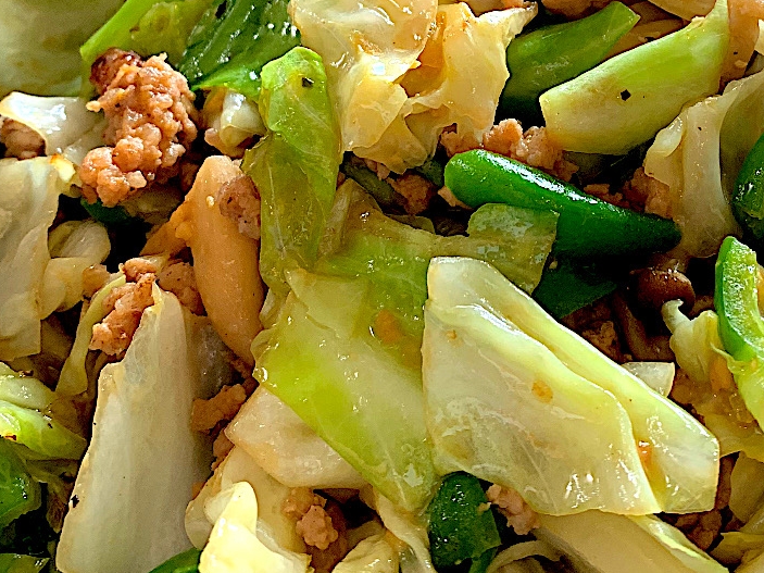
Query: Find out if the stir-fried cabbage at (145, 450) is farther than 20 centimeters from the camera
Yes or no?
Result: yes
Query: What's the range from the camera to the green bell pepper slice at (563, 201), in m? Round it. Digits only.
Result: 0.34
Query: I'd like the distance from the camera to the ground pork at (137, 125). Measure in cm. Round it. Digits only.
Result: 37
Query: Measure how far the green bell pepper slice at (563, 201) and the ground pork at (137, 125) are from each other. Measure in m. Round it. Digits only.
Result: 0.09
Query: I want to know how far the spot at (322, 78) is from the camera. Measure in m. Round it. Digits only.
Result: 0.35
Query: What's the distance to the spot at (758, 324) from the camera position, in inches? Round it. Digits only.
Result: 13
